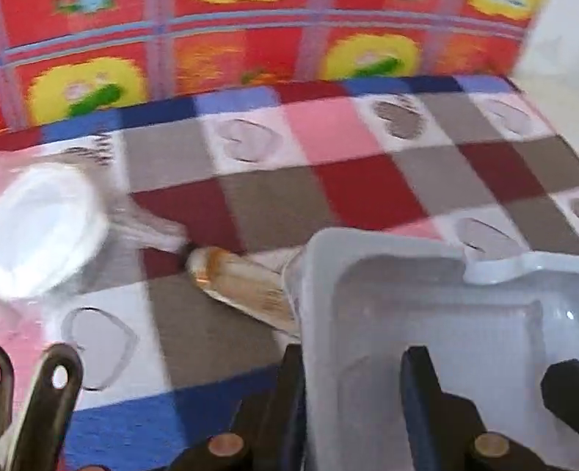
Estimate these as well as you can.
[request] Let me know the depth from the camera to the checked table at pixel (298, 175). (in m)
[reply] 0.36
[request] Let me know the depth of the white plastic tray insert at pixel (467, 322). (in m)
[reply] 0.13
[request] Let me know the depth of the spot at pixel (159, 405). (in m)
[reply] 0.24
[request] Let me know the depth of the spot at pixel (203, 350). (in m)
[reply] 0.27
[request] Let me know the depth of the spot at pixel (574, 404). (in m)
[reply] 0.11
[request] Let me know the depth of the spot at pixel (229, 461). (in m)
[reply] 0.08
